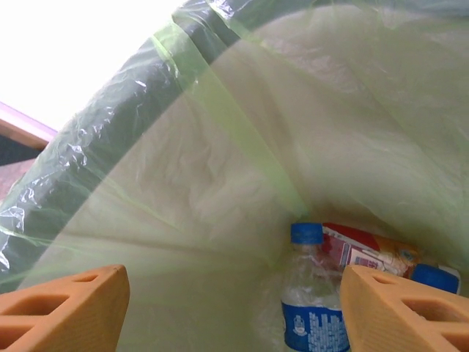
**Question:** If a gradient fades the image to black at its bottom edge, which of the blue cap at (303, 232) or the blue-capped bottle at (315, 326) would be dimmed more?
**Answer:** The blue-capped bottle

**Question:** With y measured downward from the top of the image, whose center has the lower y number, the blue cap at (303, 232) or the blue-capped bottle at (315, 326)?
**Answer:** The blue cap

